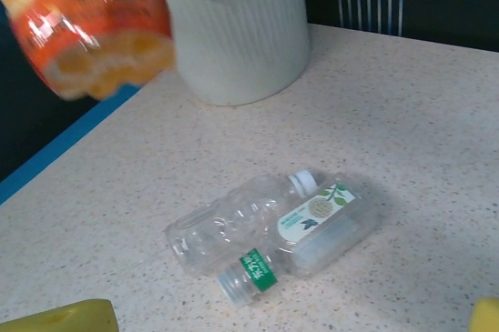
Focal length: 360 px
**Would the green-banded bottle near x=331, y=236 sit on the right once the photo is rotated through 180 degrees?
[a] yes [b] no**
[b] no

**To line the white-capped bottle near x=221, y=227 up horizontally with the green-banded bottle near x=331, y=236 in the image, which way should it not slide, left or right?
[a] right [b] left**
[b] left

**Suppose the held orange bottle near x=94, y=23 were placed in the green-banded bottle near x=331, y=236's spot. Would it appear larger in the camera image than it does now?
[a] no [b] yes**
[a] no

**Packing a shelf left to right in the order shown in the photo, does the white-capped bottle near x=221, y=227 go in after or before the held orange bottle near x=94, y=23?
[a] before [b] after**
[b] after

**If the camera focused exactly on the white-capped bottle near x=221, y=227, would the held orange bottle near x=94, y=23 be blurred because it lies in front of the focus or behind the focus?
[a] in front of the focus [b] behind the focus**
[a] in front of the focus

